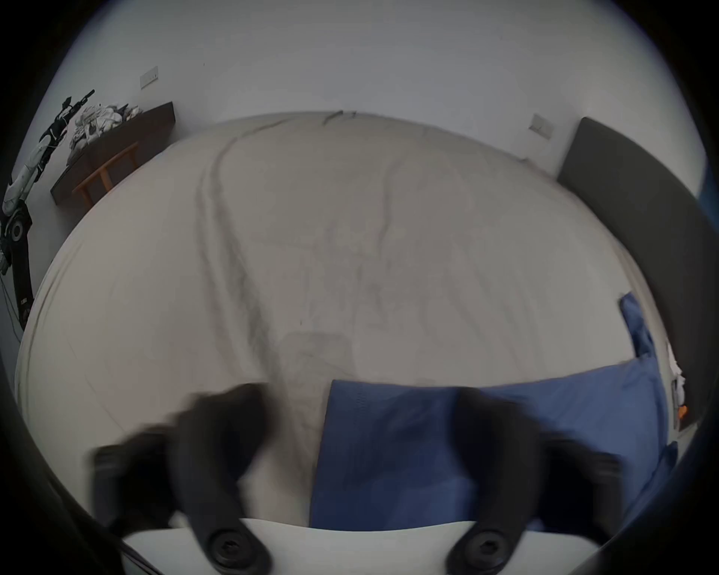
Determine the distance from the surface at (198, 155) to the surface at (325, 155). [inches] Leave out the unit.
12.7

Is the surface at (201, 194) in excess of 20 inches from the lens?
no

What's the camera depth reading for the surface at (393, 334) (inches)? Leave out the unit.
5.4

